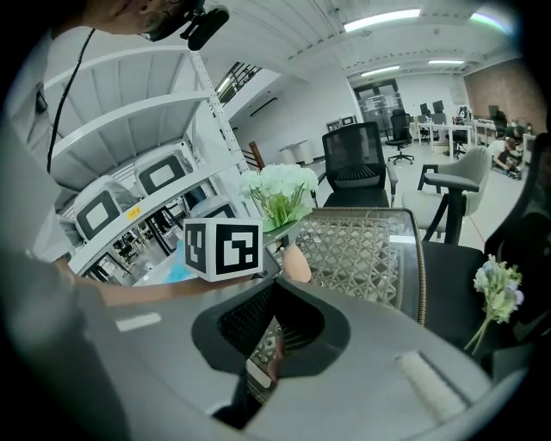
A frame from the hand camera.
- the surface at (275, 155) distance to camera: 173.8 inches
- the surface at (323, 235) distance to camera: 17.8 inches
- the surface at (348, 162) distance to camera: 37.6 inches
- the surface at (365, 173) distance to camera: 35.1 inches
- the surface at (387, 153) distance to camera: 95.5 inches
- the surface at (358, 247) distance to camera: 13.5 inches
